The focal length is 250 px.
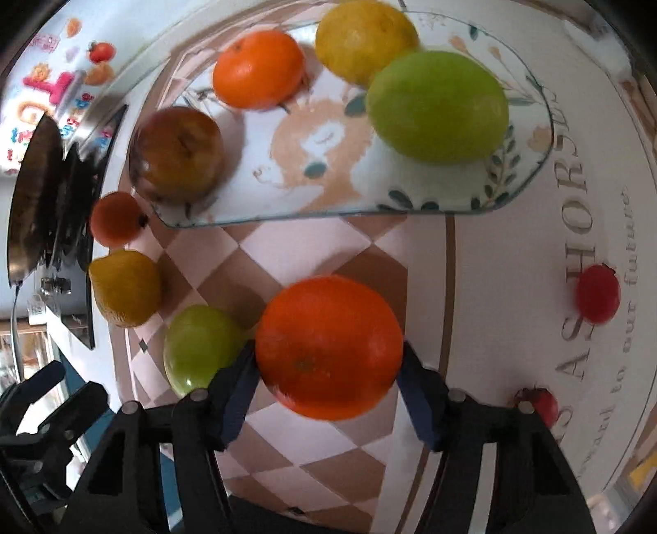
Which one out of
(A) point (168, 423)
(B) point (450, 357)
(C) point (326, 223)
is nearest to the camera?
(A) point (168, 423)

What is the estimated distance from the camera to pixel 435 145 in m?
0.078

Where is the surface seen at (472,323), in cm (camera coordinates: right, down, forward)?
(7.3, 2.2, 11.0)

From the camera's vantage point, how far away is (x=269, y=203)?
4.92 inches

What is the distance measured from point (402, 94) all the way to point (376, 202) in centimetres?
4.7

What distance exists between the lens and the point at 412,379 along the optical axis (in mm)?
86

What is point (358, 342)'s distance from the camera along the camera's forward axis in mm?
87

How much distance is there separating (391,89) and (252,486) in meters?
0.270

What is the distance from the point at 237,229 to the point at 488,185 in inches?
5.67

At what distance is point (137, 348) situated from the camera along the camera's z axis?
196 mm

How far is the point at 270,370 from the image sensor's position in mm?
93

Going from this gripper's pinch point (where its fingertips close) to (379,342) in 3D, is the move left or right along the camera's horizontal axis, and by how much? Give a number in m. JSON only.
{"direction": "right", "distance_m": 0.018}

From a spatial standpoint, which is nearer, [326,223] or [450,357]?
[450,357]

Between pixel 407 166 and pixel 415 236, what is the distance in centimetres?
3.5

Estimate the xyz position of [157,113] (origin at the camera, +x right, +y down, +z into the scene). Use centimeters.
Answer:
(-9.5, -9.3, 9.5)

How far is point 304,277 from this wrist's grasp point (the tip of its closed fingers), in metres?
0.041

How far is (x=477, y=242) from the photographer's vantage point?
0.110 meters

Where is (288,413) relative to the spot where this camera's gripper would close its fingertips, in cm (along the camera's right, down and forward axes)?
(-2.5, 4.7, 1.2)

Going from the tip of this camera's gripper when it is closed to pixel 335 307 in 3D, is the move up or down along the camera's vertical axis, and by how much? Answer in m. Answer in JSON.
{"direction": "up", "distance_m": 0.026}

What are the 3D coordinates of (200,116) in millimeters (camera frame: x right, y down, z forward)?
(-72, -92, 109)

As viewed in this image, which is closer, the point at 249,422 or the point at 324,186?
the point at 324,186

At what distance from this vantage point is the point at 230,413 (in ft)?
0.235

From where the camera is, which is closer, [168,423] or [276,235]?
[168,423]

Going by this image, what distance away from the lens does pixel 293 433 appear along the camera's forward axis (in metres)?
0.140

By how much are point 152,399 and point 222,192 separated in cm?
21.2

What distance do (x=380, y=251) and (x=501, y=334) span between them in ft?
0.257

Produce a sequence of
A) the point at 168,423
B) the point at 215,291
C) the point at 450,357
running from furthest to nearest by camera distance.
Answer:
the point at 215,291
the point at 450,357
the point at 168,423
